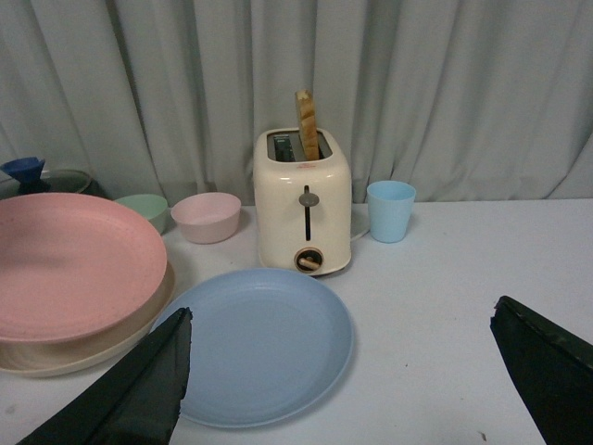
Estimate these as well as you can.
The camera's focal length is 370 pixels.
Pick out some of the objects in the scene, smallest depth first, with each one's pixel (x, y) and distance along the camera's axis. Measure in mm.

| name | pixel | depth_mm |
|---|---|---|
| beige plate | [25, 360] | 405 |
| blue plate | [267, 344] | 418 |
| pink plate | [73, 266] | 440 |
| cream toaster | [303, 206] | 457 |
| bread slice | [305, 104] | 496 |
| light blue cup | [390, 203] | 555 |
| pink bowl | [205, 218] | 669 |
| green bowl | [154, 208] | 672 |

